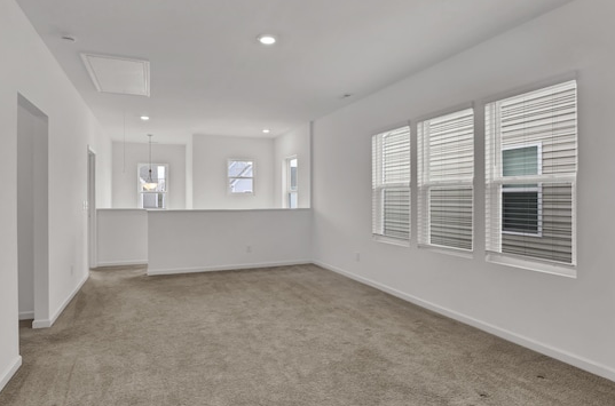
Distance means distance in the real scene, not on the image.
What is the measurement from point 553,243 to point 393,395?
1705 mm

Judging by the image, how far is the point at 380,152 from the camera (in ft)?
16.7

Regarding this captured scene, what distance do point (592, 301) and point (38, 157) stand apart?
4.58 metres

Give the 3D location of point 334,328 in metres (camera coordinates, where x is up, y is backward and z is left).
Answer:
(-1.14, -3.52, -0.25)

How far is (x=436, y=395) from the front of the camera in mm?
2338

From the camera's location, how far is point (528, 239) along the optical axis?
3.15m

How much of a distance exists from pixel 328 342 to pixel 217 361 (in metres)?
0.91

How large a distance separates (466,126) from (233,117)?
3994 millimetres

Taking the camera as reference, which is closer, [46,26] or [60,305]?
[46,26]

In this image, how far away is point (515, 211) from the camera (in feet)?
10.7

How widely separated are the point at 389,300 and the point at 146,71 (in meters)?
3.67

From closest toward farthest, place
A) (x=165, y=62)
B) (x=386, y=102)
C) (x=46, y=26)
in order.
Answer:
(x=46, y=26) < (x=165, y=62) < (x=386, y=102)

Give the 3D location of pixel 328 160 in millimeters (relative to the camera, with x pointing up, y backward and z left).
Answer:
(700, -6408, -334)

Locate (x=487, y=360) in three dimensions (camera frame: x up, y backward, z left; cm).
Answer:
(-114, -284, -129)

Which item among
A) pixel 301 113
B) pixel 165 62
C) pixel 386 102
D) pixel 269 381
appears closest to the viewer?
pixel 269 381

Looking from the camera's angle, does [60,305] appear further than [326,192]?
No

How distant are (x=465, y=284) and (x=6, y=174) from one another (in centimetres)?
375

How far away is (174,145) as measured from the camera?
9.52m

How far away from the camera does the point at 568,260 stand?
9.40ft

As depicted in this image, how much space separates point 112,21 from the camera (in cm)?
290

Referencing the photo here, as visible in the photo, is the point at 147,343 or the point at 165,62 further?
the point at 165,62

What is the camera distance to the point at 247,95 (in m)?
5.13

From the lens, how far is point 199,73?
4179 mm
